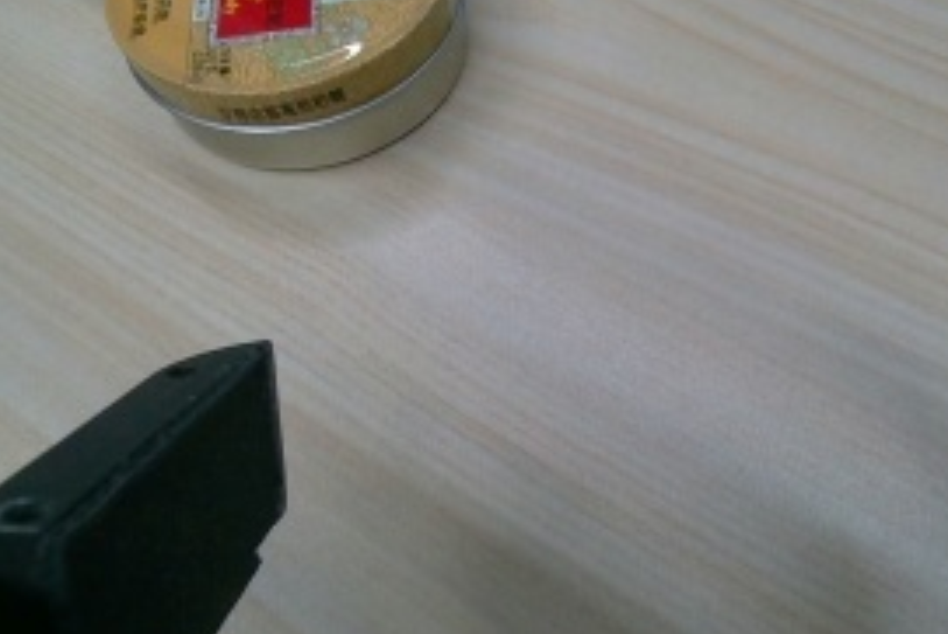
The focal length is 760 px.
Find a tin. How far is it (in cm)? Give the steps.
Location: (285, 12)
Edge pixels: (110, 29), (467, 29)
Apparent size = 467 − 110 = 357 px
Actual size ≈ 6.8 cm
Depth = focal length × actual size ÷ apparent size = 760 × 6.8 ÷ 357 = 14.5 cm
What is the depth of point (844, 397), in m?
0.132
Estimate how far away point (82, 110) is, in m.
0.166
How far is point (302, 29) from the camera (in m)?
0.143
